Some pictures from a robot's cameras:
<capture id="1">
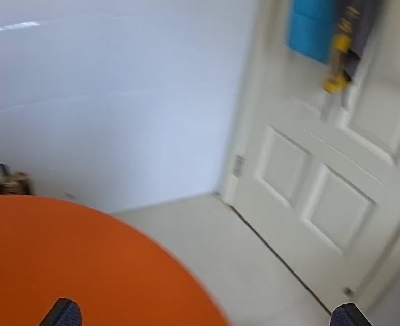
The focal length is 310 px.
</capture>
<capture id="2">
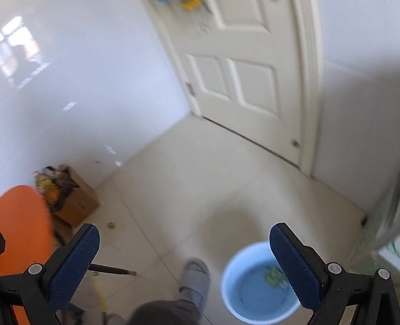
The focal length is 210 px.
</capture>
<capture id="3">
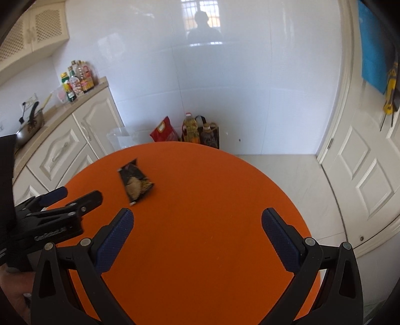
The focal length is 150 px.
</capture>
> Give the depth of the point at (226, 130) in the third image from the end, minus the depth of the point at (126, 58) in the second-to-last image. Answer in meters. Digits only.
0.334
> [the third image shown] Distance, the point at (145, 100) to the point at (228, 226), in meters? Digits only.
1.084
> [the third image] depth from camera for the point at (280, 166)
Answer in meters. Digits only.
1.162
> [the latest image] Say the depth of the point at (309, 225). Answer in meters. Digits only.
0.772
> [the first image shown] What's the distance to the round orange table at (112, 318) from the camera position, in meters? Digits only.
0.339
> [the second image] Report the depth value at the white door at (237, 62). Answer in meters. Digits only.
0.851
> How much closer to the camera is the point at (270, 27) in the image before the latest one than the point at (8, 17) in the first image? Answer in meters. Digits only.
0.264
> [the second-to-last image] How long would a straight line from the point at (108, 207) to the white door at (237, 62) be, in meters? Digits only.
1.123
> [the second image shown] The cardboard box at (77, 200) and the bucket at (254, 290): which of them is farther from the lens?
cardboard box
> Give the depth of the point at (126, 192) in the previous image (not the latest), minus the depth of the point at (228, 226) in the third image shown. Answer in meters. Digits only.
1.055
